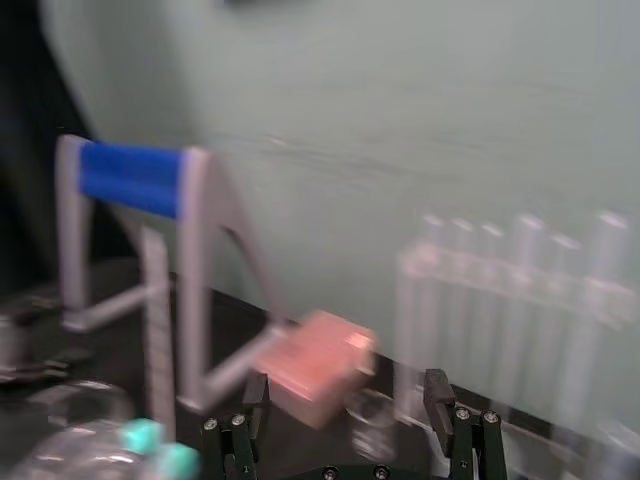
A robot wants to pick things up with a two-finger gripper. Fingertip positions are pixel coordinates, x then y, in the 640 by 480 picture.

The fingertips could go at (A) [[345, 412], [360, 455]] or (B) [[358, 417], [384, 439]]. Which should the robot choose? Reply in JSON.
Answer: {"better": "A", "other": "too_narrow"}

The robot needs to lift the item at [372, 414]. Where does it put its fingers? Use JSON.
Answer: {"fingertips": [[345, 409], [399, 449]]}

